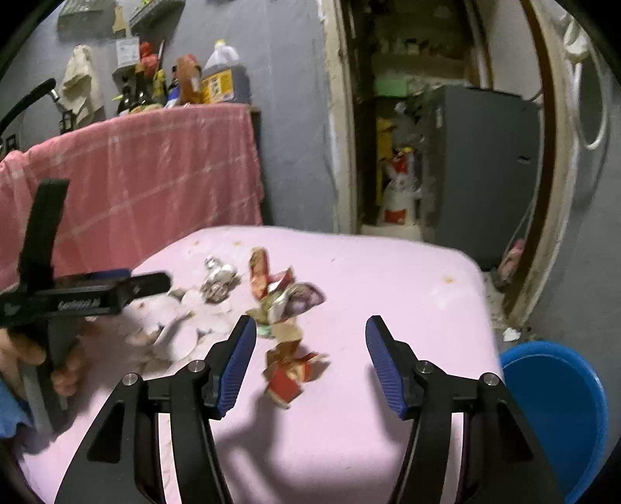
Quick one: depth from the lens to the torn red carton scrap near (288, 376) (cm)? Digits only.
12.9
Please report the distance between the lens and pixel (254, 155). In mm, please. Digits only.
592
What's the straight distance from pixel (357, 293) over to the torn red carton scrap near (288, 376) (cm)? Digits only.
11.7
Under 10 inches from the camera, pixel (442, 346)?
Yes.
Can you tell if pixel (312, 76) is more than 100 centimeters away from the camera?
No.
